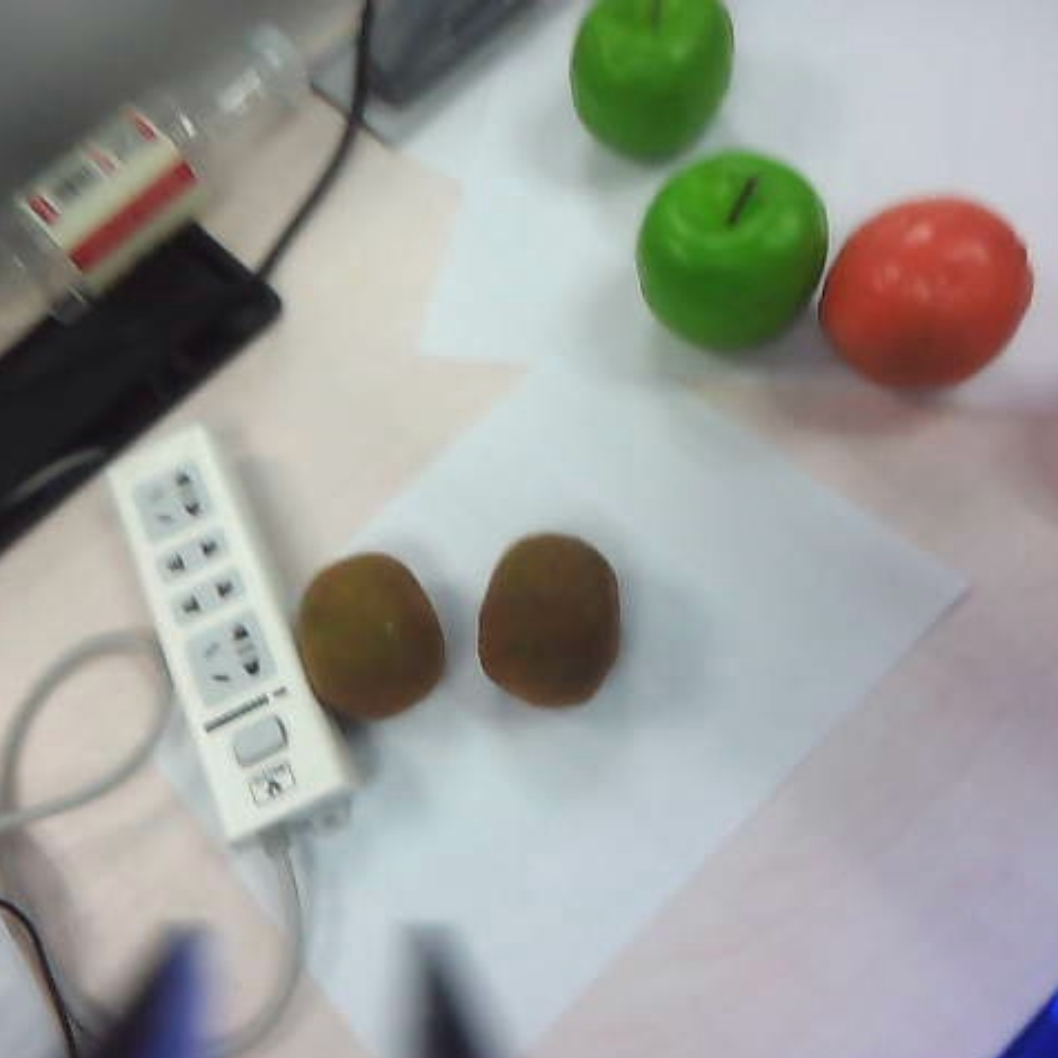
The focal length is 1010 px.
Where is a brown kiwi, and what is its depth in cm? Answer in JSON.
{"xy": [550, 621], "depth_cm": 39.2}
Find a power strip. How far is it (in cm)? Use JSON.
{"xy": [274, 754], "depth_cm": 41.2}
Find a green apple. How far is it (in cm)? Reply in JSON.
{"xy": [647, 56], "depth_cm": 47.7}
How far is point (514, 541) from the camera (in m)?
0.466
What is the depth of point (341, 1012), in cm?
39.9
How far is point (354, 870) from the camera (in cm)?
42.0
